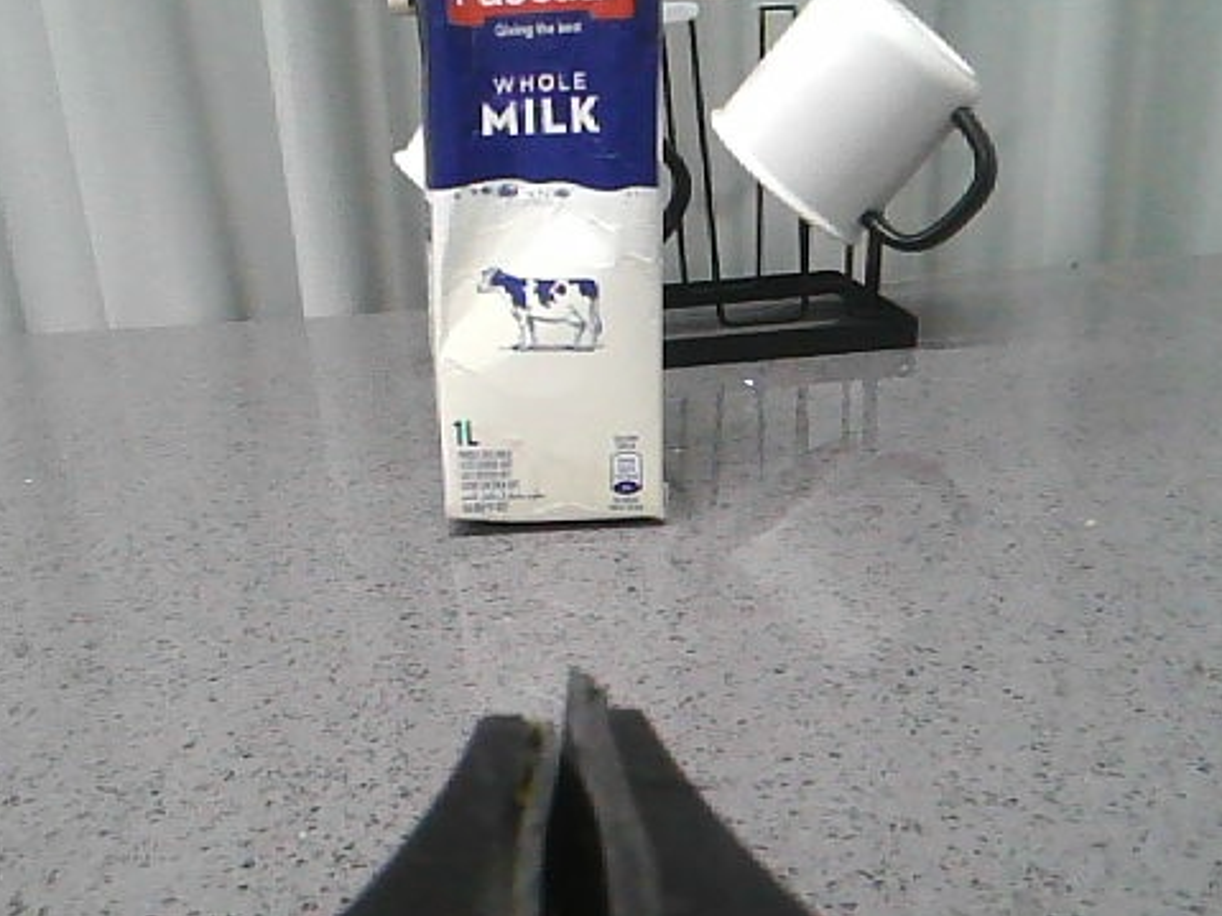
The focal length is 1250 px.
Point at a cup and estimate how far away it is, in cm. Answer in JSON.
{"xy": [855, 90], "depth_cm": 53.5}
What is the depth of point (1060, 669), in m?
0.316
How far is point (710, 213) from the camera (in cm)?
71.1
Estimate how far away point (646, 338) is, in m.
0.395
